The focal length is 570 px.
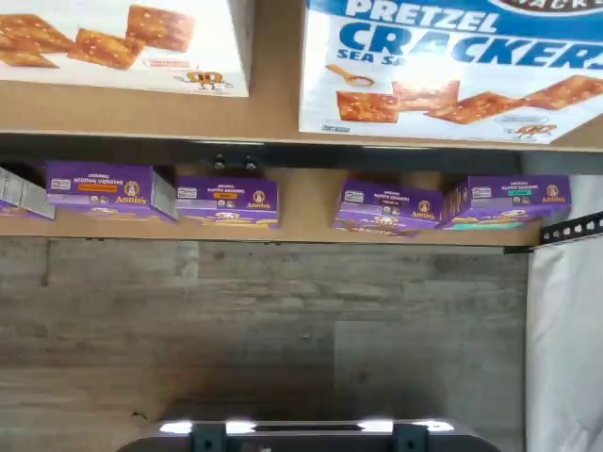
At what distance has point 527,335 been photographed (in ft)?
3.343

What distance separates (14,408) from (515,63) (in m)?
1.033

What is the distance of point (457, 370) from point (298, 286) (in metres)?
0.320

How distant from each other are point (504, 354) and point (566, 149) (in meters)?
0.768

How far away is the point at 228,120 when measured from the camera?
1.029 ft

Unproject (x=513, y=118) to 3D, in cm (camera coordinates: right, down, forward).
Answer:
(9.9, -5.7, 27.8)

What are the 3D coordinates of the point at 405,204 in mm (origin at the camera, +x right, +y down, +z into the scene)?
(130, -42, 767)

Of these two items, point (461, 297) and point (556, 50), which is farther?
point (461, 297)

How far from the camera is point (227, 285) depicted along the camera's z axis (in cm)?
101.6

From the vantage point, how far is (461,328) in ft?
3.352

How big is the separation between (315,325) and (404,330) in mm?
161

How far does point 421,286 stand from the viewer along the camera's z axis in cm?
102.6

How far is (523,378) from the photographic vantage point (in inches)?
40.03

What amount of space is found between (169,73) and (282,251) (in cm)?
75.0

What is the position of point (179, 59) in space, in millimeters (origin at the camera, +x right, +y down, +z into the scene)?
(-60, -82, 264)

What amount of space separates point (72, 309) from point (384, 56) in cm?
92.9

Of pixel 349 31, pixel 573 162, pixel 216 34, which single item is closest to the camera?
pixel 349 31

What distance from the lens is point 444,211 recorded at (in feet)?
2.956

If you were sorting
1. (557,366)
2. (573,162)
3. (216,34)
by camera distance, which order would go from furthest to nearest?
(557,366) > (573,162) > (216,34)

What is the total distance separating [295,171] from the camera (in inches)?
37.95

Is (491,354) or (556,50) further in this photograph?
(491,354)

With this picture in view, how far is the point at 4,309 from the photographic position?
0.999 m

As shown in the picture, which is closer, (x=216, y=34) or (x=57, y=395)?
(x=216, y=34)
